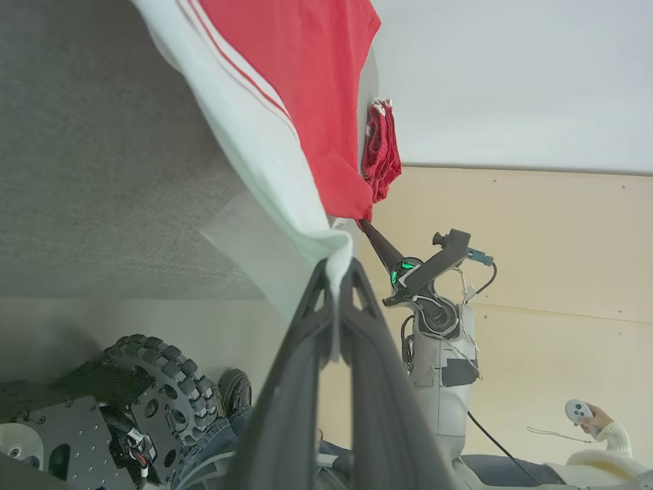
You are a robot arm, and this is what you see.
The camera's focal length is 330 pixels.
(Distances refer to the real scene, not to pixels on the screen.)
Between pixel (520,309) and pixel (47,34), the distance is one hundred twenty-seven centimetres.
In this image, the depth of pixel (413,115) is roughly one hundred three centimetres.
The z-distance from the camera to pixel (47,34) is fourteen centimetres.
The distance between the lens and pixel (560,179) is one hundred twelve centimetres.
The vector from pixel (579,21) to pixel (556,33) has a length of five centimetres.
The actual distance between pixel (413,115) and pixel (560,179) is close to fifty-nine centimetres.
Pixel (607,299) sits one hundred three centimetres from the camera.
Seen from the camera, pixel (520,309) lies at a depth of one hundred nine centimetres.
